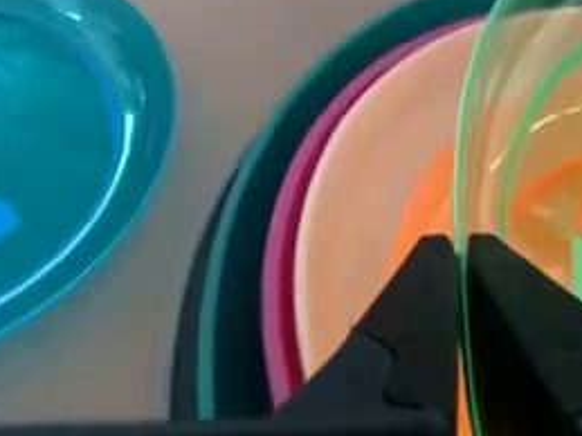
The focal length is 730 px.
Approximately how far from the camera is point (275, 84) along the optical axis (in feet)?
0.780

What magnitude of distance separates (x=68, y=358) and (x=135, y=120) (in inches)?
2.85

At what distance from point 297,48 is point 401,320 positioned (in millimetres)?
185

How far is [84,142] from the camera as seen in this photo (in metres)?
0.220

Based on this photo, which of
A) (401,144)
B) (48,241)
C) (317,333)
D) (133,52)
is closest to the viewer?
(317,333)

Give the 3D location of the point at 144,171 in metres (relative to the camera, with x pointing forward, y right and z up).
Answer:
(0.209, -0.040, 0.013)

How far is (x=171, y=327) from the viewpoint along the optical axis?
0.189m

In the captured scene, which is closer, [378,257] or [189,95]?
[378,257]

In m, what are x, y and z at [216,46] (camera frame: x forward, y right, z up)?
(0.248, -0.024, 0.058)

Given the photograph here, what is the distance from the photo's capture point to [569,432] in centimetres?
5.8

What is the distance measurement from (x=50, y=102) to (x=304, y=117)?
9.3 centimetres

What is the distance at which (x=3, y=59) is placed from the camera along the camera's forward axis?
23.8cm

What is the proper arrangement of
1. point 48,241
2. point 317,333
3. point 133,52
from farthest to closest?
point 133,52
point 48,241
point 317,333

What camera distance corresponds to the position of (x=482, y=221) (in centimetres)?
13.8

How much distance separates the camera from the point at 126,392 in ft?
0.590

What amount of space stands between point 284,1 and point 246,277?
0.142 m

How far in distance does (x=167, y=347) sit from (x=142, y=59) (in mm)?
94

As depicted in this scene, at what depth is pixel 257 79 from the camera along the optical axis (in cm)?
23.9

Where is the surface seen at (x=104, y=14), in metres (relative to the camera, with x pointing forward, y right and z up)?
(0.239, -0.059, 0.066)

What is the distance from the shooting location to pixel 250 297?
0.497 ft

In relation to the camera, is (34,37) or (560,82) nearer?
(560,82)

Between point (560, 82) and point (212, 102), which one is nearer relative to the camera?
point (560, 82)

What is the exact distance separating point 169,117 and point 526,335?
163 millimetres
